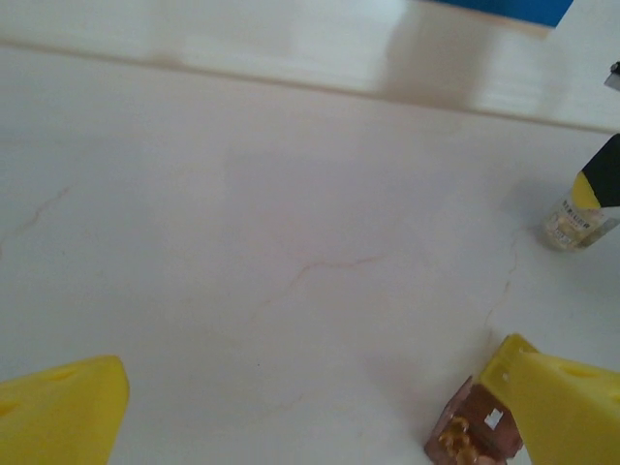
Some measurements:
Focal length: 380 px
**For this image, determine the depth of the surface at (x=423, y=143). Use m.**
0.481 metres

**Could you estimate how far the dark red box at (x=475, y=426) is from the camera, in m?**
0.230 metres

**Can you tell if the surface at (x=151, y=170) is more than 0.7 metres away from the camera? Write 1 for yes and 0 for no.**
0

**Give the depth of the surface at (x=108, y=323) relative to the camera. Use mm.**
248 millimetres

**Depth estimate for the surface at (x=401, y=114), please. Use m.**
0.518 metres

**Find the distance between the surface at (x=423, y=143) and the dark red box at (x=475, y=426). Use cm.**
34.3 centimetres

